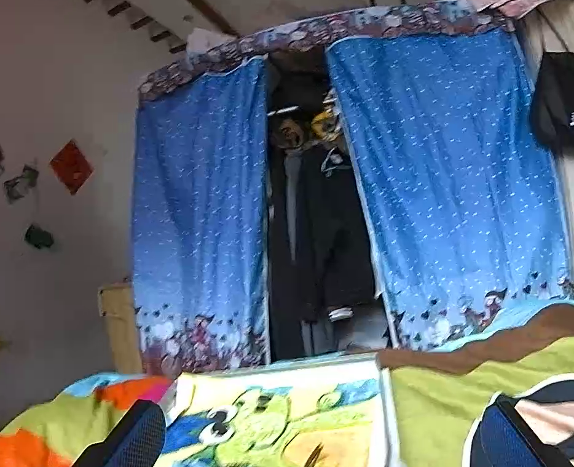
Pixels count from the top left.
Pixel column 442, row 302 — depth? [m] Estimated at 1.124 meters.
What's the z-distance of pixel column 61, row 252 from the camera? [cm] Somewhere near 224.3 centimeters.
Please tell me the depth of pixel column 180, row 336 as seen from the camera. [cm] It's about 140.9 centimeters away.
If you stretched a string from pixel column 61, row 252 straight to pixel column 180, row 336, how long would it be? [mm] It's about 1426 millimeters.
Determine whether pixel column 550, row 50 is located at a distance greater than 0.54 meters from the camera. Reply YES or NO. YES
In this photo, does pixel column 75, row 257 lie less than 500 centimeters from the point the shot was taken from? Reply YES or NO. YES
